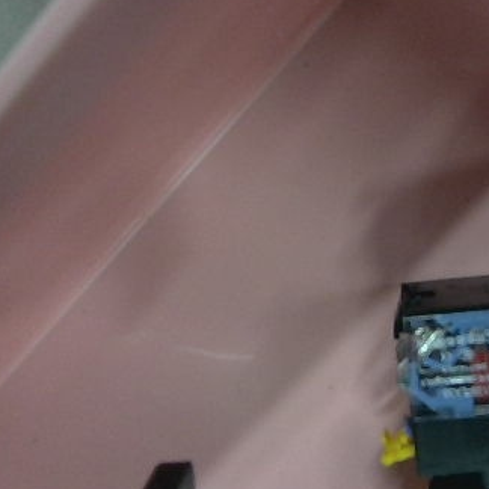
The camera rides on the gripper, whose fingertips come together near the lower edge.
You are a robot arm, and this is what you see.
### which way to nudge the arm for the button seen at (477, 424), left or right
The answer is right.

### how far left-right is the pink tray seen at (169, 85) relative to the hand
It comes to 4.2 centimetres to the left.

